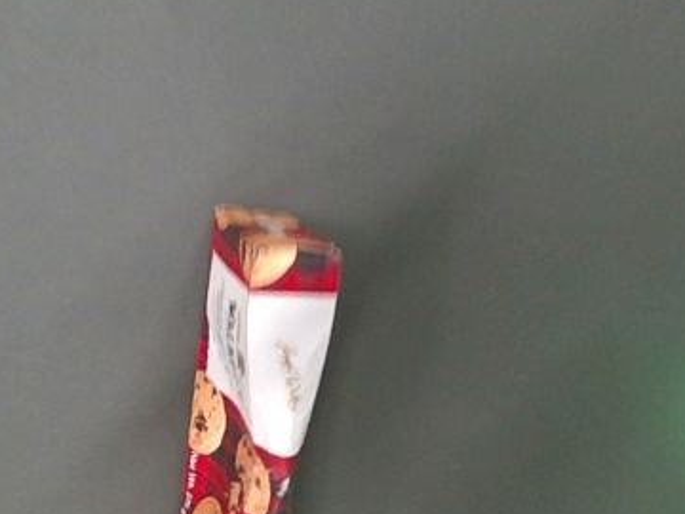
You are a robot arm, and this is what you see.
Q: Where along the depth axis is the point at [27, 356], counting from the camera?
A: I'd say 0.375 meters.
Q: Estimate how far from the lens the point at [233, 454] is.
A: Around 0.364 meters.
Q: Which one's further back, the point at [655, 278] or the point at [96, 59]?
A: That would be the point at [655, 278].
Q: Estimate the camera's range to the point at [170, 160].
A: Its depth is about 0.374 meters.
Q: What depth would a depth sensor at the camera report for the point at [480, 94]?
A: It's 0.414 meters away.
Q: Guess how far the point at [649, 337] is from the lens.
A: Roughly 0.487 meters from the viewpoint.
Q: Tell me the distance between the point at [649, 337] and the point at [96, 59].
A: My estimate is 0.373 meters.
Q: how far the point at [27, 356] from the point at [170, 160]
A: Just about 0.128 meters.
